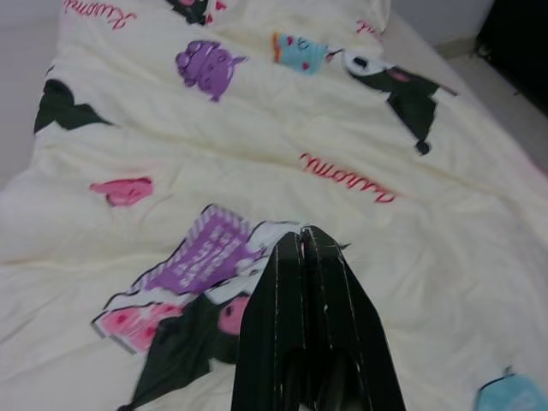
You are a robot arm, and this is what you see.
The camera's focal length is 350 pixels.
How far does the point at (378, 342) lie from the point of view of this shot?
6.8 cm.

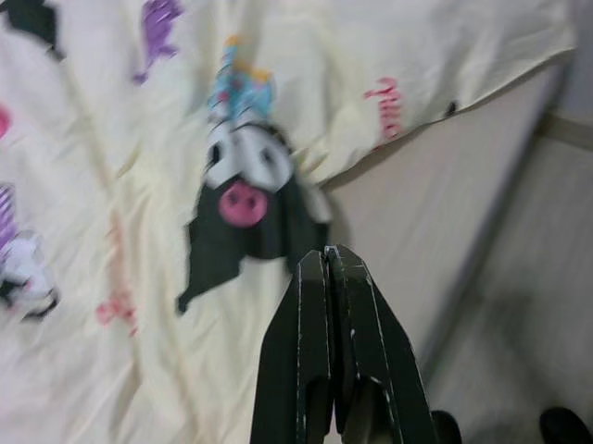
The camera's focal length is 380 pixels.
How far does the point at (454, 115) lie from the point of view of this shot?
44.9 cm.

